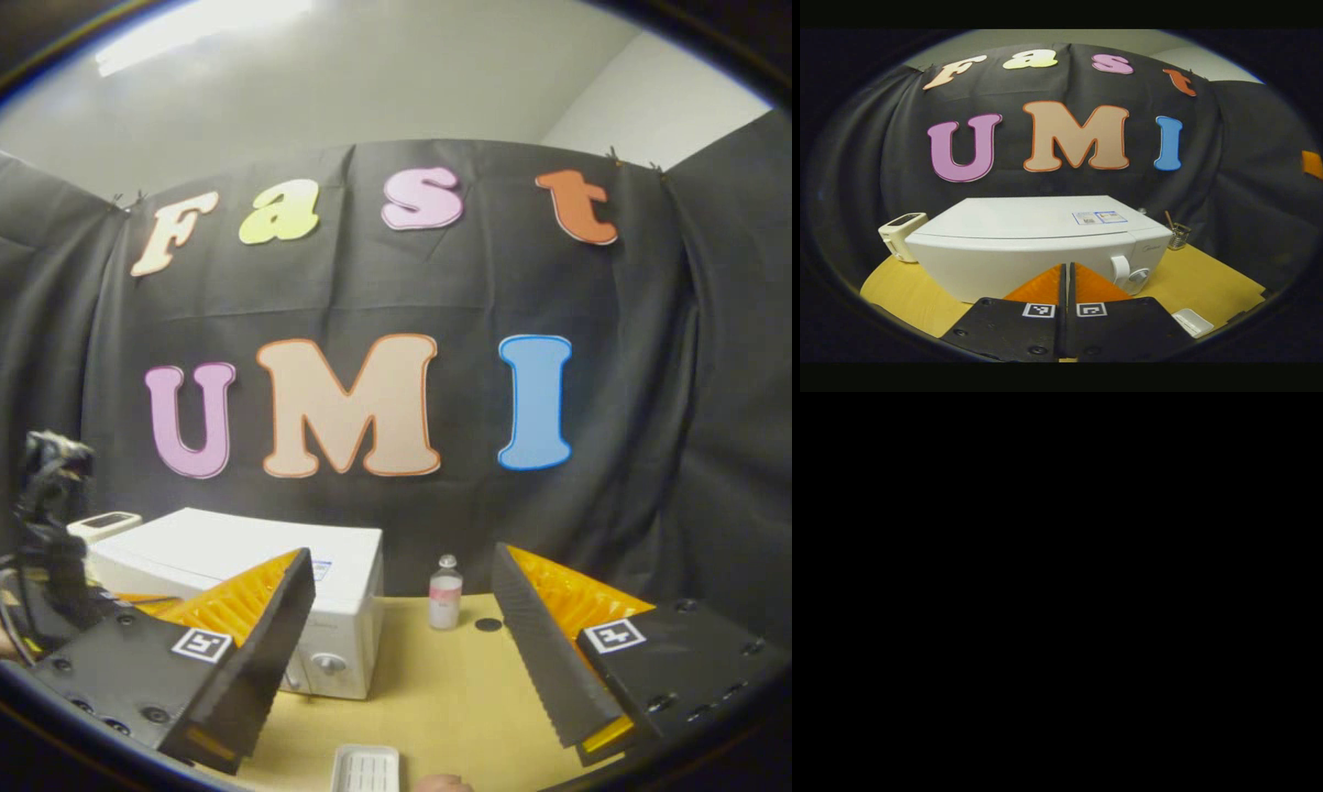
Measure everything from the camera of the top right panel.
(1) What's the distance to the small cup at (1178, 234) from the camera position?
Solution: 522 millimetres.
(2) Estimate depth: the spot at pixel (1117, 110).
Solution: 503 millimetres.
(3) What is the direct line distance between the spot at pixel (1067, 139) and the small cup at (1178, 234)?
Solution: 548 millimetres.
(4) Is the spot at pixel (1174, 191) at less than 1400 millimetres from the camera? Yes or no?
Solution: Yes.
